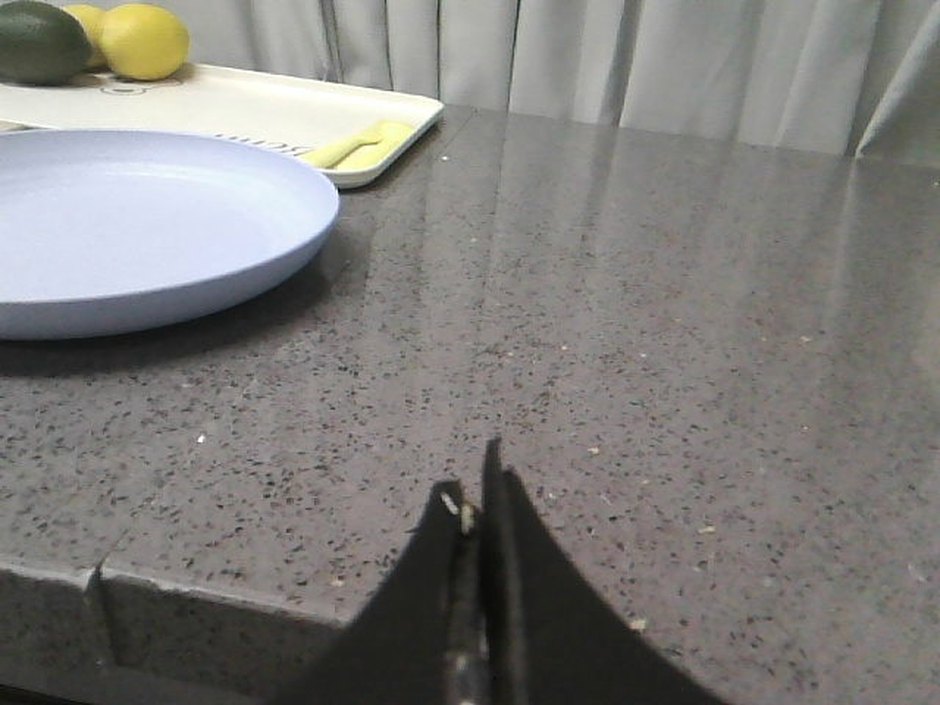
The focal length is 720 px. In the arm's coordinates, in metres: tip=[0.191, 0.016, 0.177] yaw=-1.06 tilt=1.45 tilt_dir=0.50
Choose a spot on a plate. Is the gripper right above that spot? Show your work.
Plate: at (135, 228)
Going straight down, the gripper lands: below the picture
Gap right in the picture ≈ -0.171 m
Gap up in the picture ≈ 0.266 m
Picture right, in the arm's axes = (cos(yaw), sin(yaw)) = (cos(-1.06), sin(-1.06)) = (0.489, -0.872)
Picture up, in the arm's axes = (-sin(yaw), cos(yaw)) = (0.872, 0.489)
Move = gap right * picture right + gap up * picture up = -0.171 * (0.489, -0.872) + 0.266 * (0.872, 0.489) = (0.148, 0.279) m
Goal = tip + move = (0.191, 0.016) + (0.148, 0.279) = (0.339, 0.295) m
Distance to move = sqrt(0.148^2 + 0.279^2) = 0.316 m
Lined up (within 0.02 m)? 0.316 >= 0.02, so no
